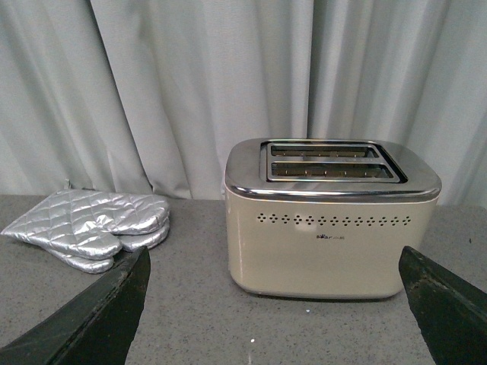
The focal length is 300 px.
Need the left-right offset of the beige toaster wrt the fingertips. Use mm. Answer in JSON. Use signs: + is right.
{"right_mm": 78}
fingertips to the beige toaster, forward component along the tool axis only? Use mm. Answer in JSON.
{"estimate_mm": 193}
